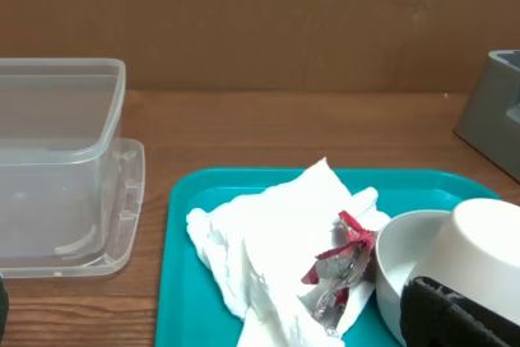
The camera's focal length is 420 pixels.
[INFO] L/R of the white cup @ 495,255 w.r.t. gripper: right
[INFO] Image vertical correction to aim the gripper at the teal tray @ 198,325: down
[INFO] the white cup @ 495,255 forward separation from the fingertips along the gripper's axis (centimetres): 9.8
[INFO] the teal tray @ 198,325 forward offset from the fingertips along the gripper's axis (centimetres): 12.0
[INFO] hand lateral shift for the teal tray @ 198,325 (centimetres): left: 0.6
